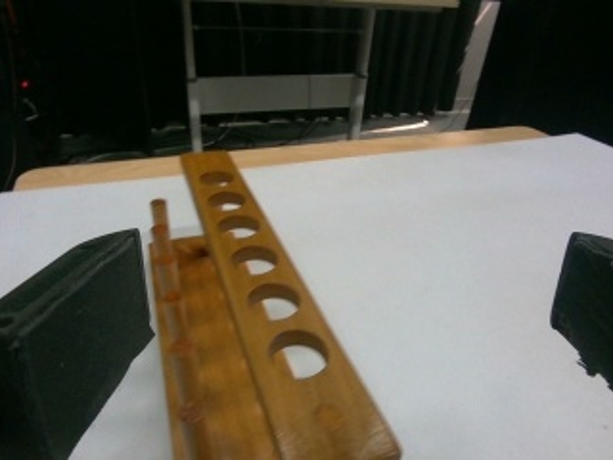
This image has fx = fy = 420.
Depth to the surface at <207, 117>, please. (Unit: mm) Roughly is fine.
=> 2210
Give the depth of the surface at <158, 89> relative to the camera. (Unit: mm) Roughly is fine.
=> 2075
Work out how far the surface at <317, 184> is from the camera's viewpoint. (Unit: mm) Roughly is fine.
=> 458
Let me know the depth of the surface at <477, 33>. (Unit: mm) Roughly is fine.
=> 2524
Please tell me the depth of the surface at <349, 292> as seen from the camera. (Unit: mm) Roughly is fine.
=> 313
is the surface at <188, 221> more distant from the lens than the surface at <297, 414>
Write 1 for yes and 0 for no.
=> 1
